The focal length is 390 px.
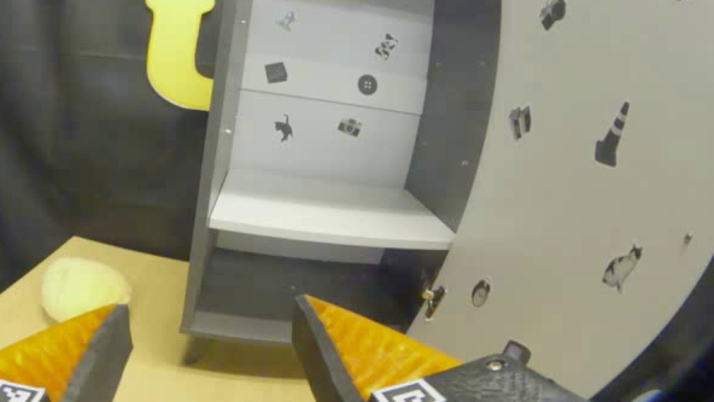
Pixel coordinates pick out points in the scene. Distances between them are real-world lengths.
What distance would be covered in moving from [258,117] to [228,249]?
316mm

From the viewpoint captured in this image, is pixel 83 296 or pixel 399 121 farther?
pixel 399 121

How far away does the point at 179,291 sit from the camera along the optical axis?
0.784m

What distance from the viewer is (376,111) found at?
29.12 inches

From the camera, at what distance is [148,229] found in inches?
33.51

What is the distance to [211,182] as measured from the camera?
436 mm

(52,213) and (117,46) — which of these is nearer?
(117,46)

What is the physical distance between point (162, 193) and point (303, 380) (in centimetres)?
57.8

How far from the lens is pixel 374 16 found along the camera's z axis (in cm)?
67.0

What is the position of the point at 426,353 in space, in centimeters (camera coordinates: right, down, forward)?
(2.8, 5.9, 12.3)

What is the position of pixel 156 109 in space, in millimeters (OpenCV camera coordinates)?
(-443, -227, 746)

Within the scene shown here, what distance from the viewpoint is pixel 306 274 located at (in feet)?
2.481

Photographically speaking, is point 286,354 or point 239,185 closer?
point 239,185

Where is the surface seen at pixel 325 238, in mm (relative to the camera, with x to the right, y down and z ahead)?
(-40, 56, 514)

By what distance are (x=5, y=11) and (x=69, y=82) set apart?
11.82 inches

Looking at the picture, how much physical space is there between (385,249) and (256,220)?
0.403 m

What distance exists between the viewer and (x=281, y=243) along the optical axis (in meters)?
0.779

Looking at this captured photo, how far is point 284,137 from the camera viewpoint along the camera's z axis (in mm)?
722

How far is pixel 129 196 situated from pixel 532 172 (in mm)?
836

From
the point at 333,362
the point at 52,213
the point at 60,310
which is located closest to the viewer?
the point at 333,362

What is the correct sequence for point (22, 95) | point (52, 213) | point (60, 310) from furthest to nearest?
point (52, 213) → point (22, 95) → point (60, 310)

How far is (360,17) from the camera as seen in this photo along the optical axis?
2.181 feet

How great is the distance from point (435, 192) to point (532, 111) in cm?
27.9
